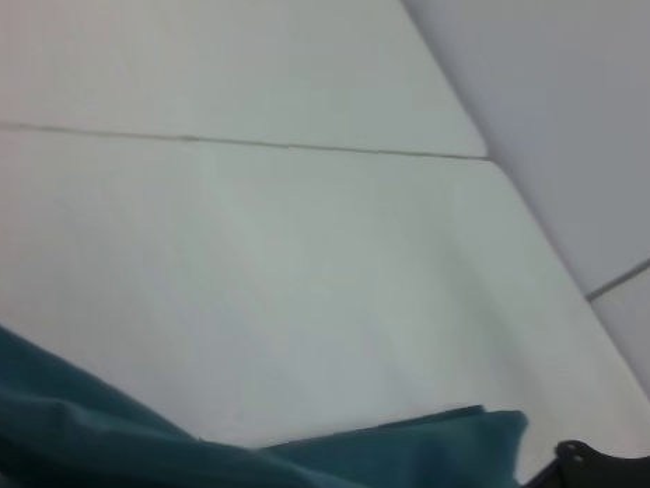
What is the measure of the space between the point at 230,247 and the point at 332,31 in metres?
0.362

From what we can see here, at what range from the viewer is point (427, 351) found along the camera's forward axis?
61.9 cm

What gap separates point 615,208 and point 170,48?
19.34 inches

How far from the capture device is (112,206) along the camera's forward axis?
47.1 cm

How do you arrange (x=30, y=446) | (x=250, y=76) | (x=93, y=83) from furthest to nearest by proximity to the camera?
(x=250, y=76), (x=93, y=83), (x=30, y=446)

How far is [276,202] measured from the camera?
590 mm

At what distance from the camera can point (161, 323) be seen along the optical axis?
448 mm

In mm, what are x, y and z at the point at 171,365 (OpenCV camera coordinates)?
(-79, 63, 437)

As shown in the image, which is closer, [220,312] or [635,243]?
[220,312]

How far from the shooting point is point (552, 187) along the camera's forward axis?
0.908 m

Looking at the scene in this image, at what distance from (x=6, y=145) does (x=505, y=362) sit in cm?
42.7

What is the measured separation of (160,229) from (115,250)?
0.134 ft

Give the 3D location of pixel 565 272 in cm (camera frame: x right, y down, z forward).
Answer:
(24.4, 2.9, 88.8)

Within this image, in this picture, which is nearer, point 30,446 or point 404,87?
point 30,446

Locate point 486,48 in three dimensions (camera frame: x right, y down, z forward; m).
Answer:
(0.175, -0.213, 0.946)

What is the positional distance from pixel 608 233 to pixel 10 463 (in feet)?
2.267

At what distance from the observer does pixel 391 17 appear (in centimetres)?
94.8

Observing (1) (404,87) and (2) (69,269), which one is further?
(1) (404,87)

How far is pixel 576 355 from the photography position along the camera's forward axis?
79.5 cm

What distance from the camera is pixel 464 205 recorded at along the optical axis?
810 mm

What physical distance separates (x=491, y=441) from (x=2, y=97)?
0.372 meters

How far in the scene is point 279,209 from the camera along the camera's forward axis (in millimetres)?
586

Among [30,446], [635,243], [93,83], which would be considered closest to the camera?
[30,446]
